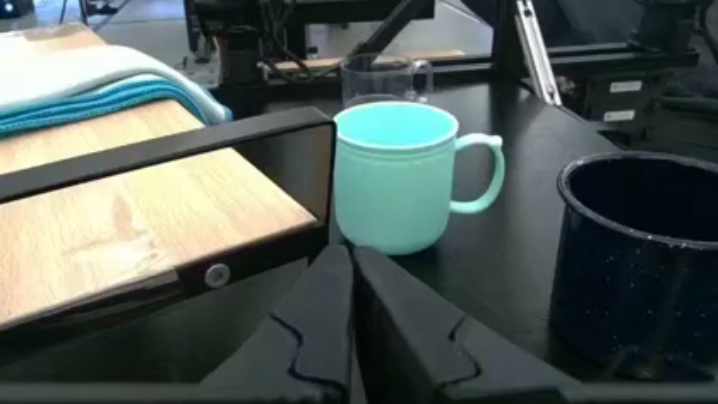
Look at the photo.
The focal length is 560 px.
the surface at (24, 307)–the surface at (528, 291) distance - 30.5 cm
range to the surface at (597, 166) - 32.4 cm
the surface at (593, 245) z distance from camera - 28.3 cm
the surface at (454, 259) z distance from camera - 39.7 cm
